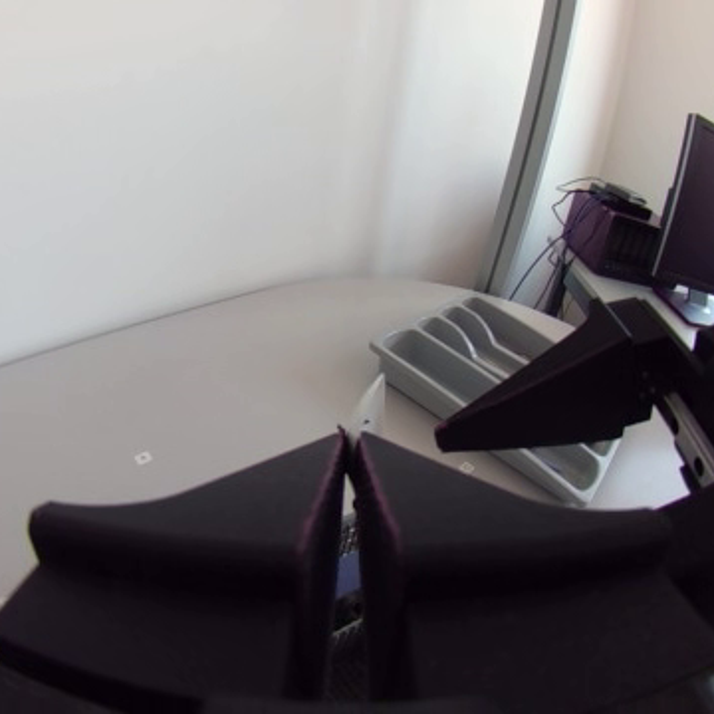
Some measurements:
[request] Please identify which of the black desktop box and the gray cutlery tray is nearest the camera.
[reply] gray cutlery tray
